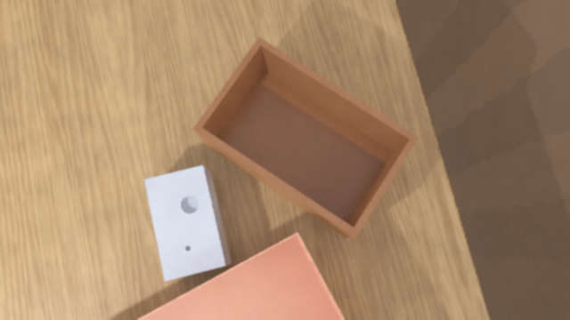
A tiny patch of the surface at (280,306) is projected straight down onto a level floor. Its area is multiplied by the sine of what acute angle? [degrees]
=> about 90 deg
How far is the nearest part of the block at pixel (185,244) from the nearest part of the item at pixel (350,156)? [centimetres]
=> about 2.2 cm
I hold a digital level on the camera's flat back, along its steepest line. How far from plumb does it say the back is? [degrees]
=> about 80 deg
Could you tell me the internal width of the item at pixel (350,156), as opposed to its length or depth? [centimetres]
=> about 10.5 cm
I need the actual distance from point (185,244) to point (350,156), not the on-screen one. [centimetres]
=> about 20.6 cm
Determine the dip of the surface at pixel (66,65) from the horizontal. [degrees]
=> about 0 deg
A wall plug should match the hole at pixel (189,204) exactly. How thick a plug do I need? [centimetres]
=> about 1.9 cm
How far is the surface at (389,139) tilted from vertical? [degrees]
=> about 0 deg
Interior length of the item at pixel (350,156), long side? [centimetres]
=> about 18.0 cm
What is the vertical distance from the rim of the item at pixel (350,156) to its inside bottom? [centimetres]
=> about 6.7 cm
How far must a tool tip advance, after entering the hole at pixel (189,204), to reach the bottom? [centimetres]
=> about 0.8 cm
